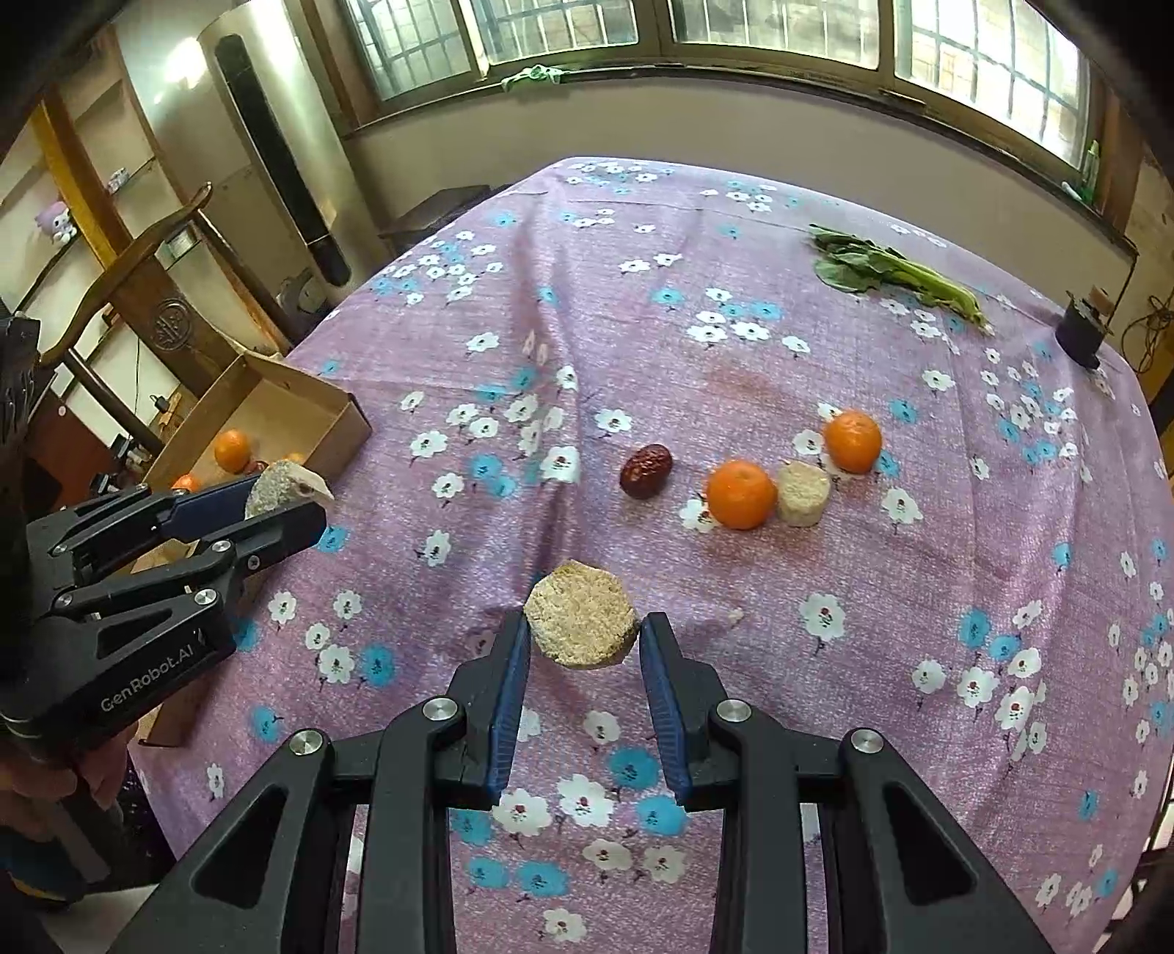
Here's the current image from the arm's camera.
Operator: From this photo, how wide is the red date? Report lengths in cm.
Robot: 2.4 centimeters.
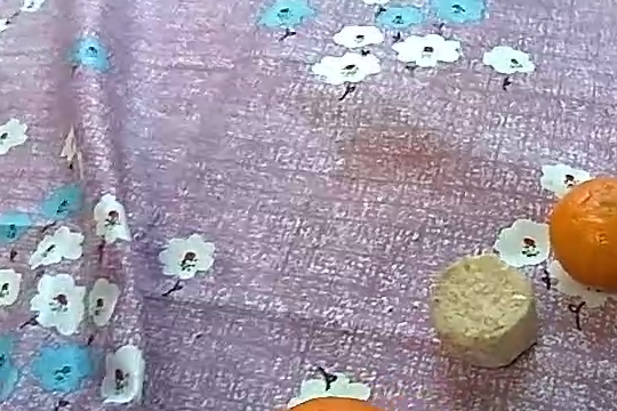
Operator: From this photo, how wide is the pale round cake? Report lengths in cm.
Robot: 3.1 centimeters.
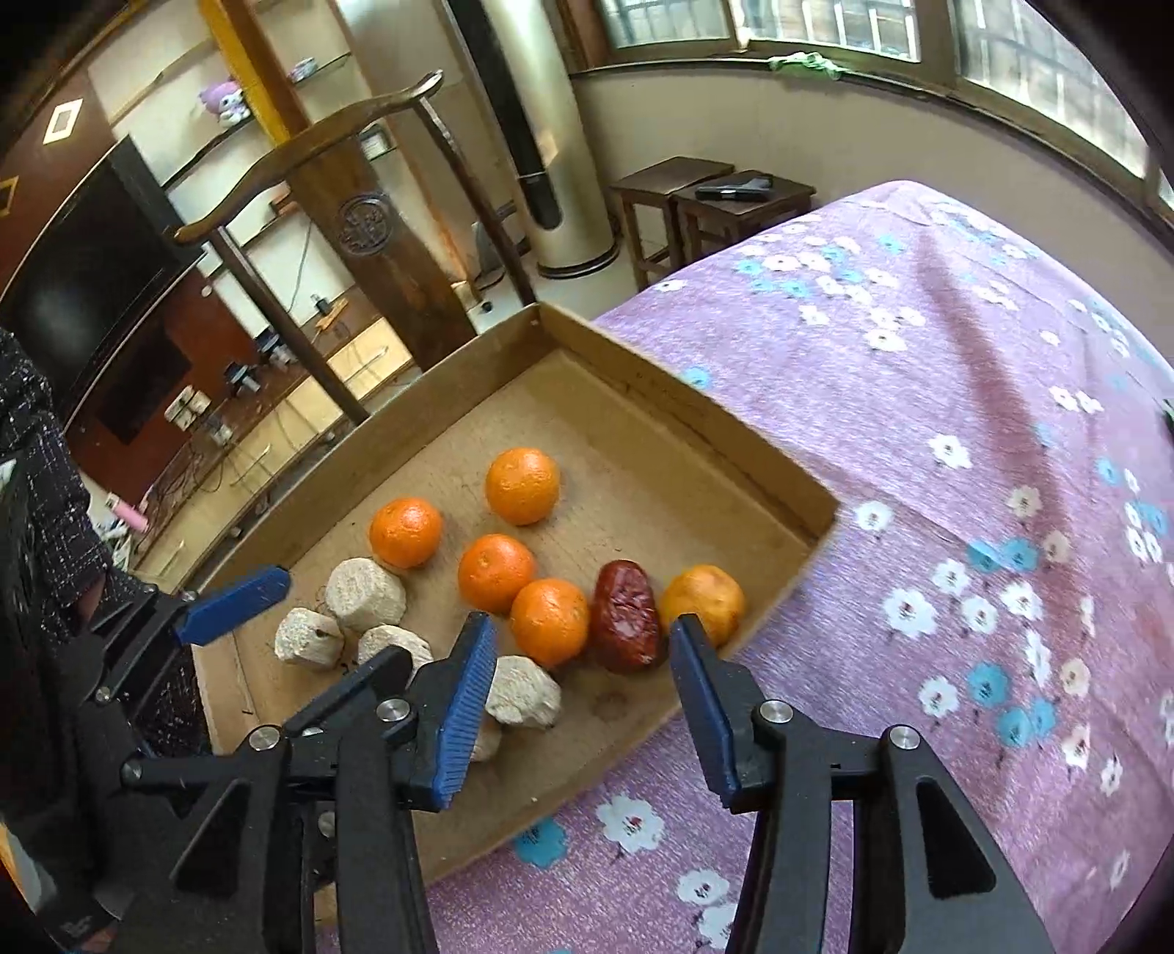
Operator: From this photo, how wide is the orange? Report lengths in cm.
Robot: 3.1 centimeters.
